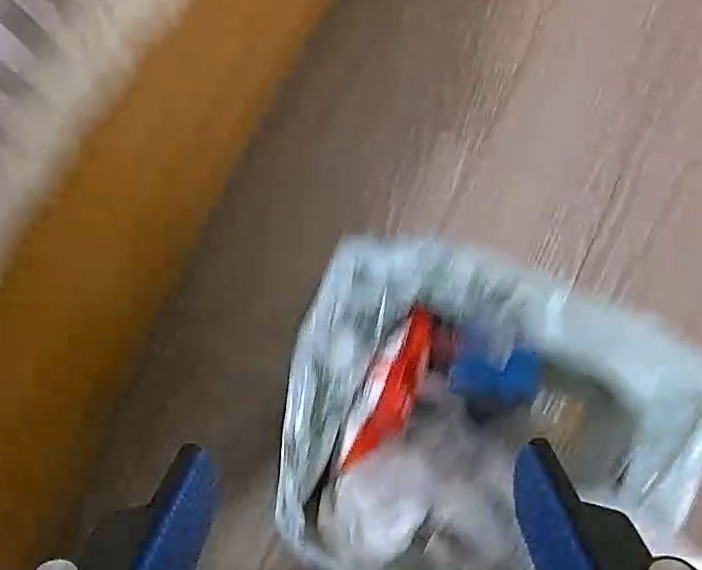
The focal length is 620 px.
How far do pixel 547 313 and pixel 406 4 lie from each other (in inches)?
15.12

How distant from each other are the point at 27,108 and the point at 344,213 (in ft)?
1.364

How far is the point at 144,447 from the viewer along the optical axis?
51.4cm

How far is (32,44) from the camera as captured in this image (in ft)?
0.428

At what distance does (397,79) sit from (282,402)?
318 millimetres

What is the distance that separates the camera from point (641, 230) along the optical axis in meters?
0.570

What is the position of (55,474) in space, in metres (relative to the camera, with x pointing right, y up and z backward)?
(-0.207, -0.131, -0.378)

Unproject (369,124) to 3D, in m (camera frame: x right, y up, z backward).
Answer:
(0.017, 0.149, -0.556)

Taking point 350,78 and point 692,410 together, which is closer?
point 692,410

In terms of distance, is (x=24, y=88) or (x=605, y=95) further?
(x=605, y=95)

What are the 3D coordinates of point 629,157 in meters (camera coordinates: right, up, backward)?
(0.285, 0.132, -0.575)

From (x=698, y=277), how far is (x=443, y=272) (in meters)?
0.394

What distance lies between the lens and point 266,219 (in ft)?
1.775

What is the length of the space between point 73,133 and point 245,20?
145 mm

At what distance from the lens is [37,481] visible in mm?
333

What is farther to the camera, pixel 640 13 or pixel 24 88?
pixel 640 13

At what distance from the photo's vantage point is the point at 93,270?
0.866ft

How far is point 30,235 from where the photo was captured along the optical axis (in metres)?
0.180

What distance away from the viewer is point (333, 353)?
33.1 centimetres

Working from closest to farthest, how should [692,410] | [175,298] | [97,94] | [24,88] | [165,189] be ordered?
[24,88] → [97,94] → [165,189] → [692,410] → [175,298]

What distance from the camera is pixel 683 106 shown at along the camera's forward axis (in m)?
0.586

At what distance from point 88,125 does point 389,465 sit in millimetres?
261

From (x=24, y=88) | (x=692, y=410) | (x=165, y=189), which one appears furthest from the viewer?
(x=692, y=410)
